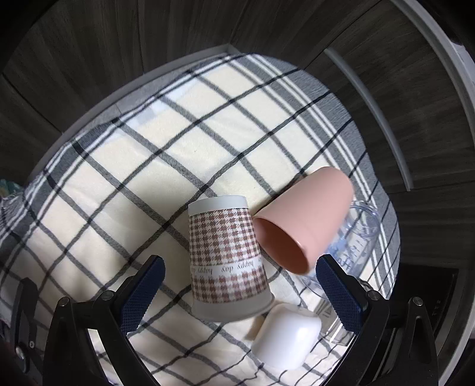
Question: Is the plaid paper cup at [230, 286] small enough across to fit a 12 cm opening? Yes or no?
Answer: Yes.

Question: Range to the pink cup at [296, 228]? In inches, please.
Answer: 5.3 in.

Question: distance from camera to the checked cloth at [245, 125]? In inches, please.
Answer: 7.9 in.

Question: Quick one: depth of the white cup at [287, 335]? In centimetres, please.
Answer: 14.3 cm.

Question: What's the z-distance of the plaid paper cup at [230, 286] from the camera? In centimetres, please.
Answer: 11.9 cm.

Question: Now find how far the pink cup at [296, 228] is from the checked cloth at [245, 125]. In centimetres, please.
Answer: 13.4 cm.

